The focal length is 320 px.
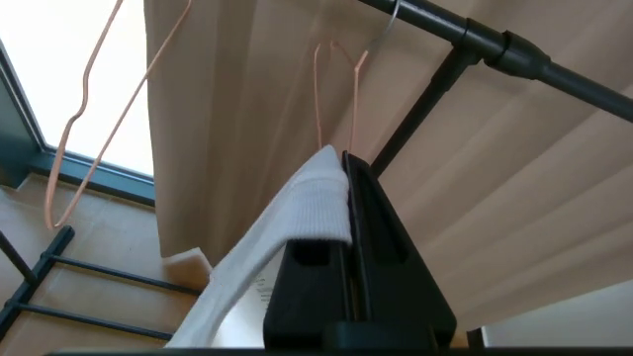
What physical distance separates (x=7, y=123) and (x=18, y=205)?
1.002 ft

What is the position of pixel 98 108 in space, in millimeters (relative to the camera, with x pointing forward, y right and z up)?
(1124, -781, 245)

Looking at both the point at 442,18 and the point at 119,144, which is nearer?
the point at 442,18

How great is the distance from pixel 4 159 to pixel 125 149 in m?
0.389

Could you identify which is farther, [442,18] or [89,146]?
[89,146]

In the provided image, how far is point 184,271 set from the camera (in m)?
1.227

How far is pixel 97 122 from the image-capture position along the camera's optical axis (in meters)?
1.174

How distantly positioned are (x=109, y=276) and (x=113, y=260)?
60 mm

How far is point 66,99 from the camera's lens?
110.9cm

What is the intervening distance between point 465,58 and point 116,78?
1100mm

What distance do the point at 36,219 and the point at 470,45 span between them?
149.7 centimetres

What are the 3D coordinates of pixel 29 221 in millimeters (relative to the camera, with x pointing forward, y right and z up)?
(1145, -1056, -165)

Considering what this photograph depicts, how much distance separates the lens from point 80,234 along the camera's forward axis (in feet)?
3.865

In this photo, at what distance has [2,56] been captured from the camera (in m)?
0.991

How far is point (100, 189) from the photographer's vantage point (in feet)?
4.235

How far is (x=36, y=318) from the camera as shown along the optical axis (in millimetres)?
980

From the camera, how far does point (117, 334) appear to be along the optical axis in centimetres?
102.9

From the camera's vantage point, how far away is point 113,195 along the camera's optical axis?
4.287 ft

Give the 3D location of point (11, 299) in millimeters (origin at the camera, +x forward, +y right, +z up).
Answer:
(975, -955, -385)

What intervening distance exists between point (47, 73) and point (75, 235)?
0.580 metres

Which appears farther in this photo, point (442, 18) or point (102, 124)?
point (102, 124)
